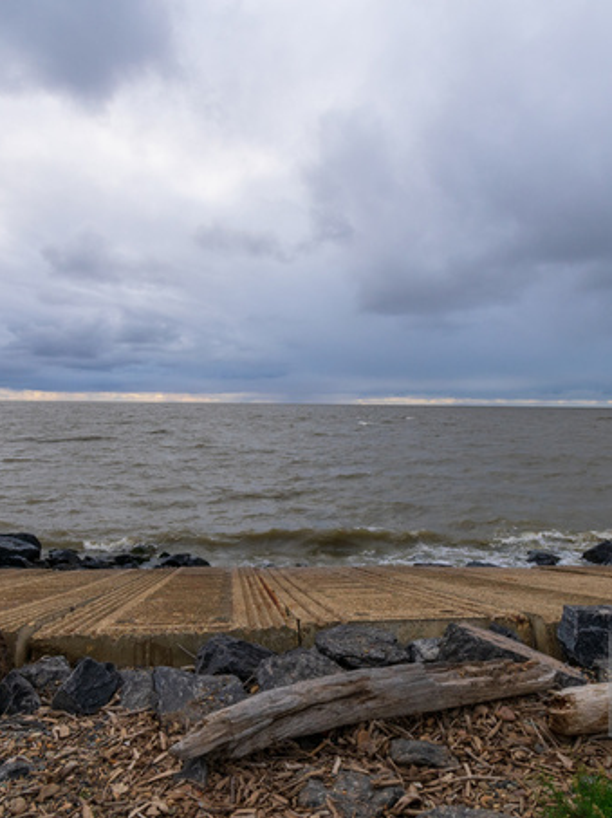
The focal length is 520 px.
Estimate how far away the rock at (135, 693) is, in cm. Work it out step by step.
Opposite edges: (136, 668), (136, 711)
Real span ≈ 25.7 cm
Span in the image = 711 − 668 = 43 px
Distance from the camera = focal length × real span / span in the image = 520 × 25.7 / 43 = 310.8 cm
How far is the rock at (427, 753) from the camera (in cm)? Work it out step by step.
Opposite edges: (389, 754), (455, 759)
Real span ≈ 32.2 cm
Span in the image = √((455 − 389)² + (759 − 754)²) = 66 px
Distance from the camera = focal length × real span / span in the image = 520 × 32.2 / 66 = 253.7 cm
